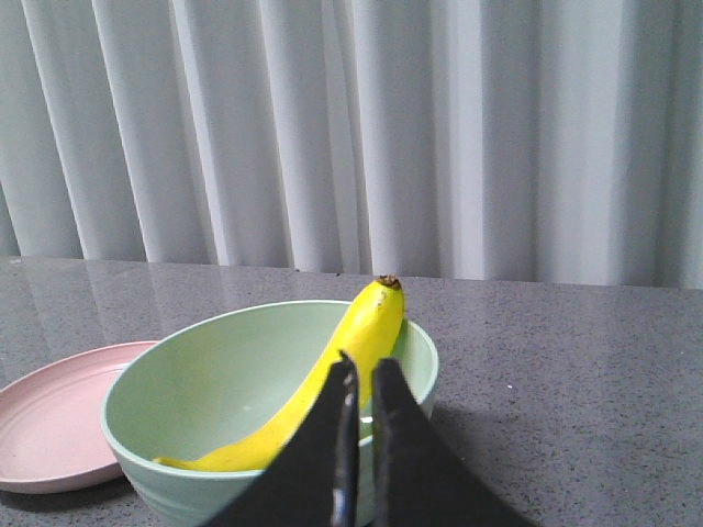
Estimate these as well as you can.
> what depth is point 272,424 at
~13.3 inches
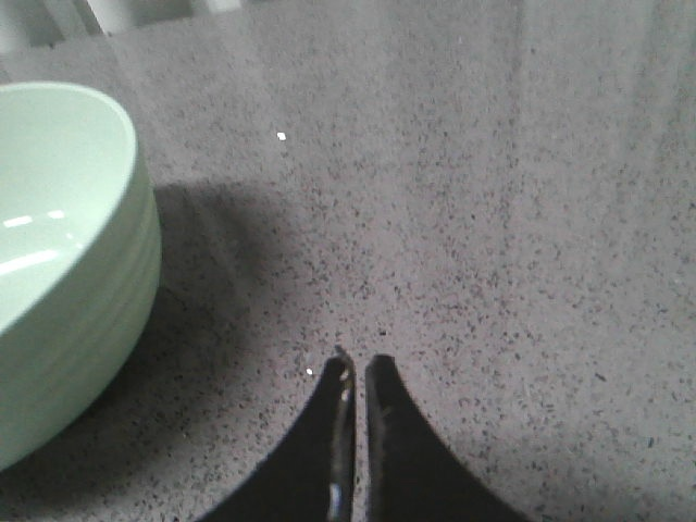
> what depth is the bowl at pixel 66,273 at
~6.3 inches
